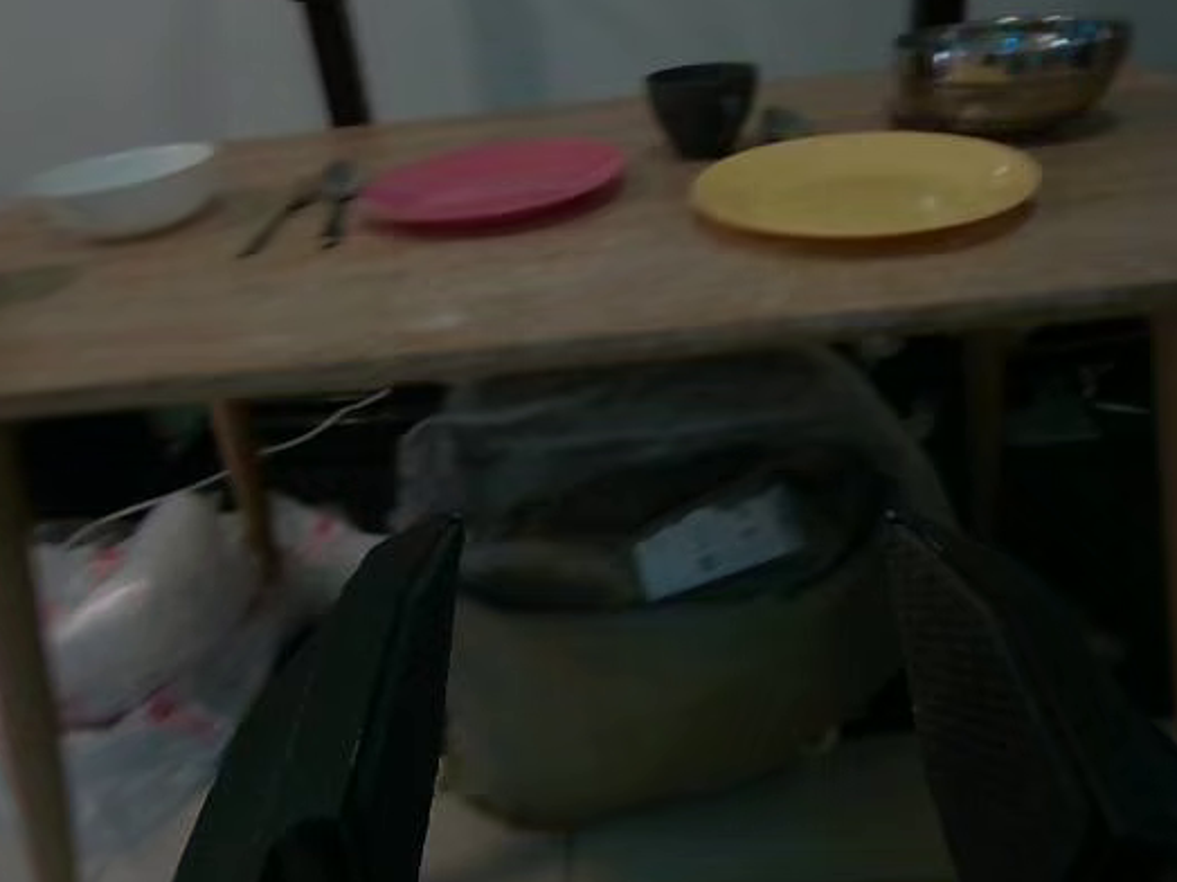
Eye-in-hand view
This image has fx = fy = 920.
Where along the depth axis is the bowl at 1007,75, counting from the camera? No need to be exact.
Answer:
660 millimeters
Would you mind estimating how wide the cup at 701,102 is? No need to be exact.
Answer:
76 millimeters
Estimate the true distance between the bowl at 1007,75 and the cup at 701,102. No need to be exact.
Answer:
219 millimeters
